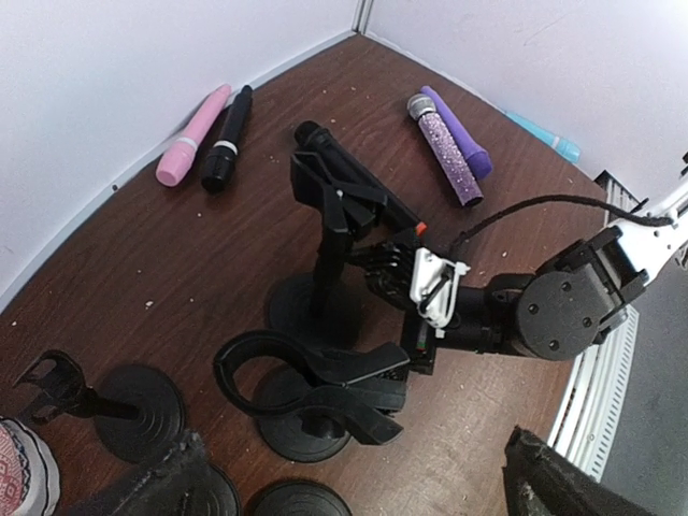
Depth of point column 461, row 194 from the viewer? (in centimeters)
53.7 centimeters
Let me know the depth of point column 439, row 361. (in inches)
17.0 inches
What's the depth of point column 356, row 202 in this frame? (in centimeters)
23.5 centimeters
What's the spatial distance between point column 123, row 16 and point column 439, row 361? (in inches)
23.1 inches
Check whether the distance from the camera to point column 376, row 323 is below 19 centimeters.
nope
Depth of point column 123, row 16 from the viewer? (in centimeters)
30.5 centimeters
